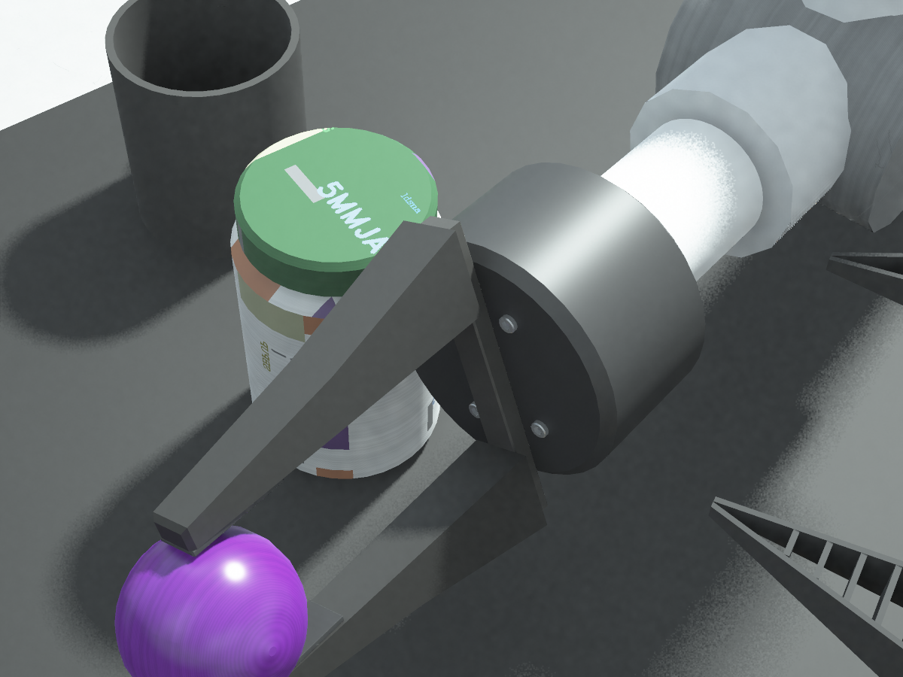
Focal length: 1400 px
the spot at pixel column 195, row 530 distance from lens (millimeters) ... 299
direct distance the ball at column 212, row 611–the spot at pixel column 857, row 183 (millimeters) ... 246
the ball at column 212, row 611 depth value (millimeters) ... 295
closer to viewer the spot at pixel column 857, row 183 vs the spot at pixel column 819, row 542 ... spot at pixel column 819, row 542
